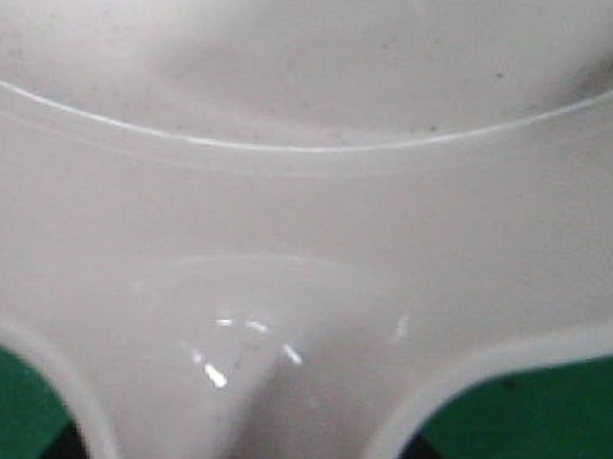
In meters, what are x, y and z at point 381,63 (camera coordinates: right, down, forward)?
(0.013, -0.028, 0.143)

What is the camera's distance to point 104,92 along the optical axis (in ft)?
0.47

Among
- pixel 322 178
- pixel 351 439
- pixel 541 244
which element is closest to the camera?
pixel 351 439

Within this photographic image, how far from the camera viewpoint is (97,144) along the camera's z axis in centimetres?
14.1

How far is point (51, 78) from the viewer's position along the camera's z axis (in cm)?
14.4

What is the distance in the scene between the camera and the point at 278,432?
96 millimetres

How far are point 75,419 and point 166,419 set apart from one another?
1.0cm

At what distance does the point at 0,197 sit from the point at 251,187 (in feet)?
0.13

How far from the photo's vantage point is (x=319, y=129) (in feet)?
0.47

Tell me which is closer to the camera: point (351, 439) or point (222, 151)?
point (351, 439)

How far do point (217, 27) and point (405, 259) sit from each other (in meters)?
0.05

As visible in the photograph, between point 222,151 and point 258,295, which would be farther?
point 222,151

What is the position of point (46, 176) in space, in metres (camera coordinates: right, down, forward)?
(-0.042, -0.008, 0.133)

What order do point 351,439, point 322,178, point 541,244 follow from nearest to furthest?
point 351,439
point 541,244
point 322,178

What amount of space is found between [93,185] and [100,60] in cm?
2.5

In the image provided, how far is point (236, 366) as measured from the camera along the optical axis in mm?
102

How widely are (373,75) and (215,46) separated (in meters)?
0.03

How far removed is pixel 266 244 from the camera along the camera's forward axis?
12.7 centimetres

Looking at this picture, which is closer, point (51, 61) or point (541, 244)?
point (541, 244)

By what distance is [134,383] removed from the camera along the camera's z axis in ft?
0.33

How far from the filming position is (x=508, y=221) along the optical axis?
0.12m

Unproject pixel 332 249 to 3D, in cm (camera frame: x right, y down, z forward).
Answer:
(0.4, 0.3, 12.5)

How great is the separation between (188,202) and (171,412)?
0.148ft
